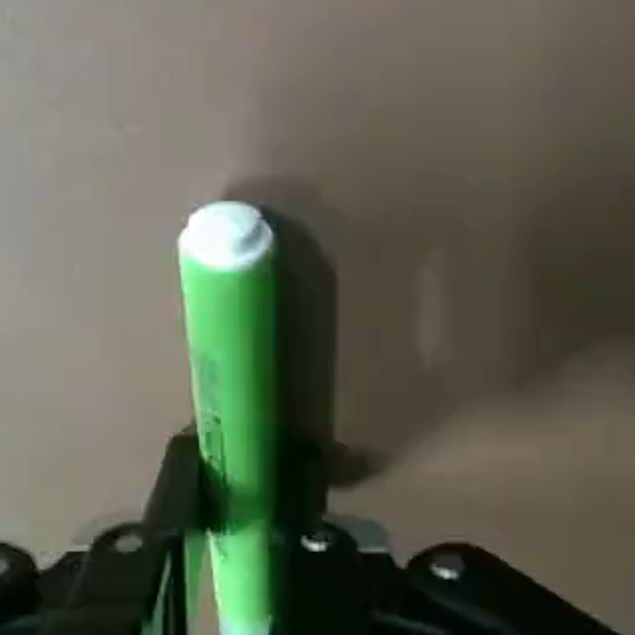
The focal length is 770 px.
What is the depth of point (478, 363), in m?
0.144
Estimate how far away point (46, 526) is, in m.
0.164
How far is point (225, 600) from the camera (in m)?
0.159
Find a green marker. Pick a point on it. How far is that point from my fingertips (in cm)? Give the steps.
Where the fingertips would meet: pixel (245, 474), depth ≈ 15.6 cm
Green marker: pixel (225, 241), depth ≈ 11.7 cm
Forward = object depth - fingertip depth = 11.7 - 15.6 = -3.9 cm
Right of the fingertips ≈ -0.1 cm
Down from the fingertips ≈ -4.9 cm
Straight-line distance = sqrt(forward^2 + right^2 + down^2) = sqrt((-3.9)^2 + (-0.1)^2 + (-4.9)^2) = 6.3 cm
